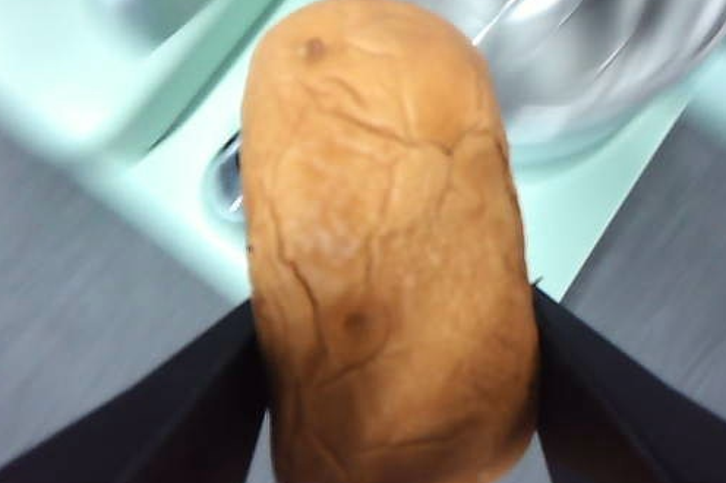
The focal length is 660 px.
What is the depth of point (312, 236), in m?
0.096
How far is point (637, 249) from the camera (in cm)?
34.1
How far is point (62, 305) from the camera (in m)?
0.339
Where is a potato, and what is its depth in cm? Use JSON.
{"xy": [394, 300], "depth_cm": 9.5}
